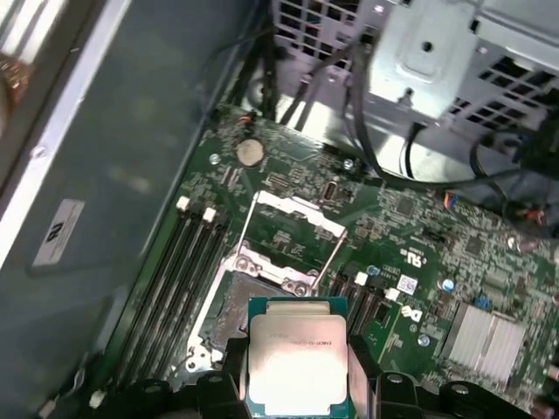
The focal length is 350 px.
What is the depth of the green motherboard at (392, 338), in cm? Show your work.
True span ≈ 29.8 cm
Edge pixels: (154, 239), (531, 397)
Span in the image = √((531 − 154)² + (397 − 239)²) = 409 px
Depth = focal length × true span / span in the image = 350 × 29.8 / 409 = 25.5 cm
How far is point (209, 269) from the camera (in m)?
0.255
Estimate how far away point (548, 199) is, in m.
0.252
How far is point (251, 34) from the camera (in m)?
0.252
